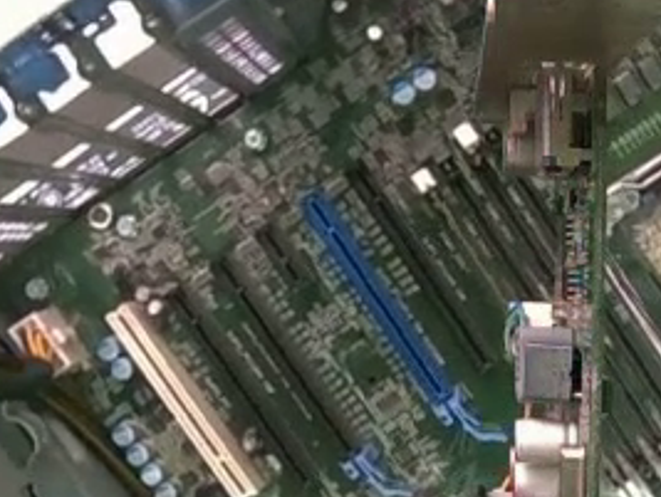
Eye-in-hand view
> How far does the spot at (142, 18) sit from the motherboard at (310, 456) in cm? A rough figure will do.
It comes to 18 centimetres.
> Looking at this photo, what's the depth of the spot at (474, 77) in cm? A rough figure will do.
Depth: 37 centimetres.
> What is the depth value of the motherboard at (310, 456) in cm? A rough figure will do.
Depth: 37 centimetres.
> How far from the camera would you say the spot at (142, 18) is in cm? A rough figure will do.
The depth is 27 centimetres.
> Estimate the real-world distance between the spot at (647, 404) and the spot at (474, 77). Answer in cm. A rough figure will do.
Looks like 14 centimetres.
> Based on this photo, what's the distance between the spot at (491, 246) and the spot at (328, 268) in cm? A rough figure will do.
6 centimetres
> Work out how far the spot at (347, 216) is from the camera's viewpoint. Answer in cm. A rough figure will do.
Looks like 37 centimetres.
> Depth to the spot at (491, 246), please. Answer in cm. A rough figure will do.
That's 36 centimetres.
